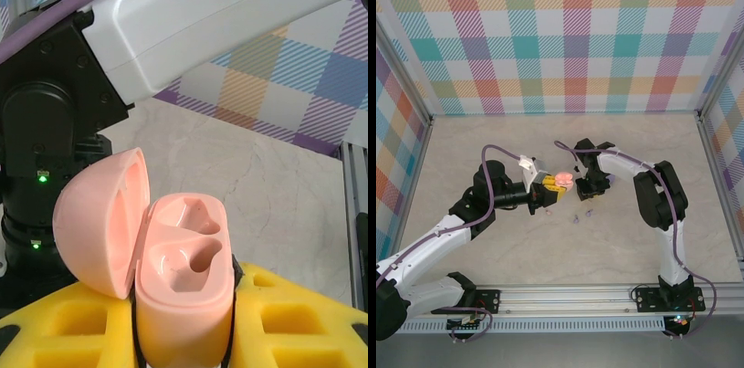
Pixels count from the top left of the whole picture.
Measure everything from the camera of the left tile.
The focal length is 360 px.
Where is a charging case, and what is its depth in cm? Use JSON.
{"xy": [180, 281], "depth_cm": 7.6}
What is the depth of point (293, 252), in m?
0.47
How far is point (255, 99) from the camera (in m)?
0.74
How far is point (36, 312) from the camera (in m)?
0.07
